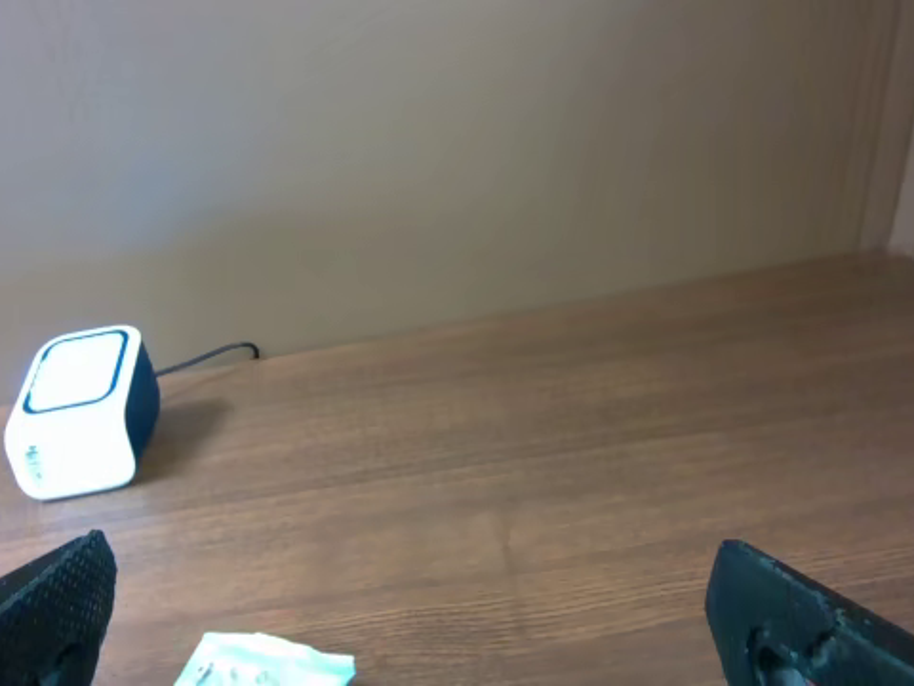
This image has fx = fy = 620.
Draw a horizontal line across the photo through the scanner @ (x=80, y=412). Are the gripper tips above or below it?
Below.

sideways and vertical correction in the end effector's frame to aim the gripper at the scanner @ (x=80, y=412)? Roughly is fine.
Left: 243 millimetres; down: 162 millimetres.

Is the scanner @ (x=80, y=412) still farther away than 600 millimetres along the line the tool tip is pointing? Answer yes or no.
No.

